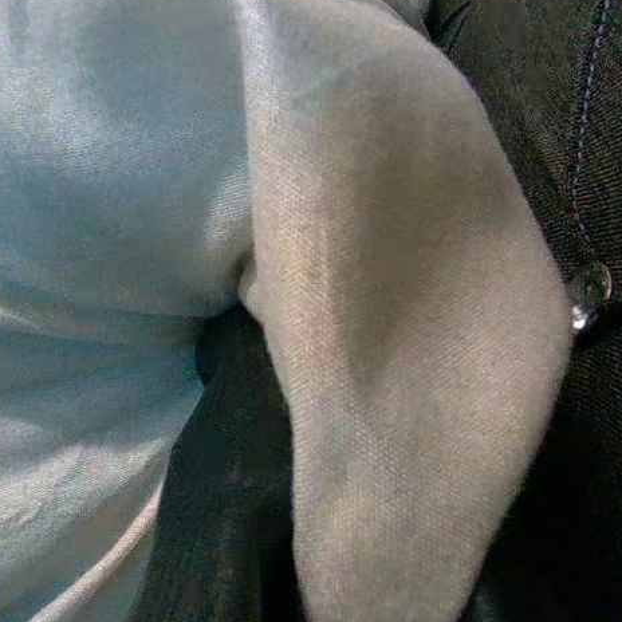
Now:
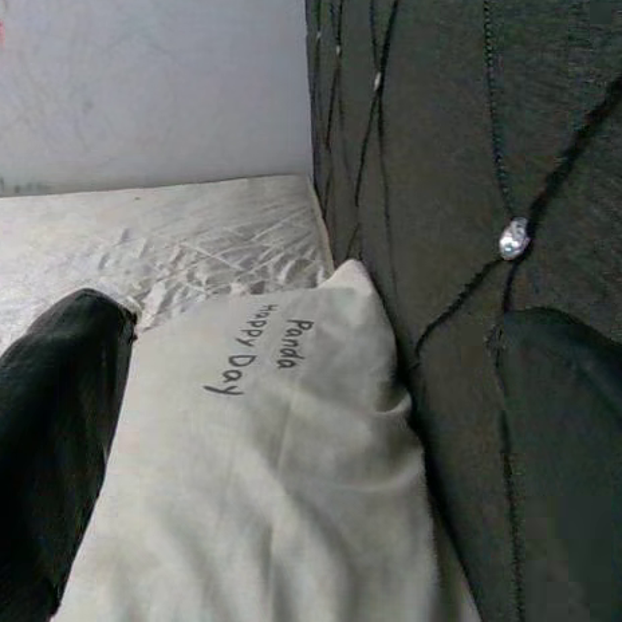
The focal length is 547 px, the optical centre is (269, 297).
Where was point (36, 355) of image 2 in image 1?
on the gripper
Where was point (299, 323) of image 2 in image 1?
out of view
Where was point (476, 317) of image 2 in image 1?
out of view
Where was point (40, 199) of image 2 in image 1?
out of view
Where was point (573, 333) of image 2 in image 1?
on the gripper
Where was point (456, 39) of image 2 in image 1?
out of view
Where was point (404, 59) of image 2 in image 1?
out of view
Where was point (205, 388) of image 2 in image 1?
out of view
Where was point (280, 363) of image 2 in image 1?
out of view
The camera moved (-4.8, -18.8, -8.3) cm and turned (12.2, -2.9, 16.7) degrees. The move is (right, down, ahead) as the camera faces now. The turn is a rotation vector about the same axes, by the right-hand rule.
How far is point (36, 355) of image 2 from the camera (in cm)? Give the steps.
Match in image 1: it moves with the camera, so can't triangulate
Depth by eye ≈ 7.2 cm
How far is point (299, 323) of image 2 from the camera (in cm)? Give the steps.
Match in image 1: out of view, so can't triangulate
Depth by eye ≈ 50.4 cm
